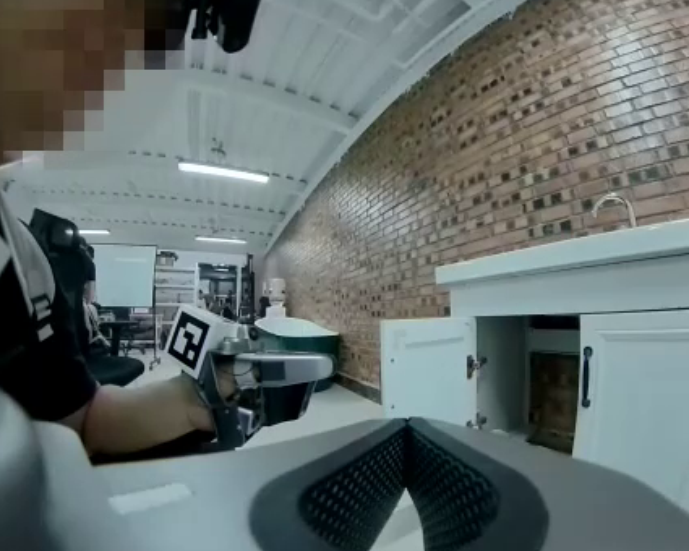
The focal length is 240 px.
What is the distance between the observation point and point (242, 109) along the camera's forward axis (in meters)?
2.420

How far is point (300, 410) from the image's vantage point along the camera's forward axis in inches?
11.14

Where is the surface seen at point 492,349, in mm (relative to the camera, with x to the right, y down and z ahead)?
(433, 220, 619)

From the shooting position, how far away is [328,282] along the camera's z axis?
2.705 metres

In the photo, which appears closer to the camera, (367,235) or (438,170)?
(438,170)

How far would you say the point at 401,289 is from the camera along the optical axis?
1.562 meters

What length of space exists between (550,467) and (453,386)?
0.543m

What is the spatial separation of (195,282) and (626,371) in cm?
595.7

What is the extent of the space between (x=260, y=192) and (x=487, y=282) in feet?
14.067

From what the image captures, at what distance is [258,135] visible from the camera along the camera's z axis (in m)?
2.860

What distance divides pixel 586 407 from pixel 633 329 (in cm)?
17.7

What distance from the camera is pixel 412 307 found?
1.445 m

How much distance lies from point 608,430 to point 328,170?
10.888 ft

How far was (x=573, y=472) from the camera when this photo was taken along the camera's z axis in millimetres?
39

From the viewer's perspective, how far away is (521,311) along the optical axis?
1.448ft

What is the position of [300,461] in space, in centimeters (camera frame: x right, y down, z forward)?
(-1.8, 6.1, 7.0)

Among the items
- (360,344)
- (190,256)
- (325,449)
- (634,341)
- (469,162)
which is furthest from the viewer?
(190,256)

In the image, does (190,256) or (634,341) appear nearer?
(634,341)

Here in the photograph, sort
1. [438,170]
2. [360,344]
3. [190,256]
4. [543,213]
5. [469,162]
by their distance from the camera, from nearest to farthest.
[543,213], [469,162], [438,170], [360,344], [190,256]

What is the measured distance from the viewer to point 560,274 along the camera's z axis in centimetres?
37.0

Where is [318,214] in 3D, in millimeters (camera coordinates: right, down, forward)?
(-344, -780, 3207)

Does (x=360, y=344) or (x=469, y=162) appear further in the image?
(x=360, y=344)

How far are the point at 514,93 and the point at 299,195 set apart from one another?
137.20 inches
